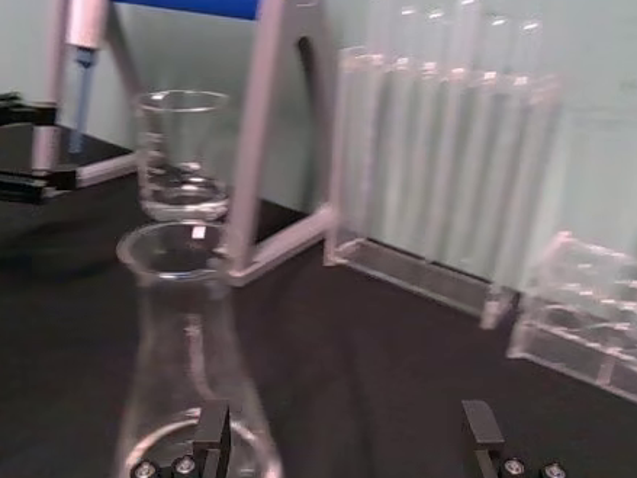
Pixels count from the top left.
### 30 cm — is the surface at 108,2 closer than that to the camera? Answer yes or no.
No.

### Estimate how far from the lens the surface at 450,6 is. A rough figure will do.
Roughly 44 cm.

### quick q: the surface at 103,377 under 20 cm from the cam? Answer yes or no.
No.

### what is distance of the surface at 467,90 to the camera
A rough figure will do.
Roughly 45 cm.

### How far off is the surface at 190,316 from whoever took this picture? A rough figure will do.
Roughly 21 cm.

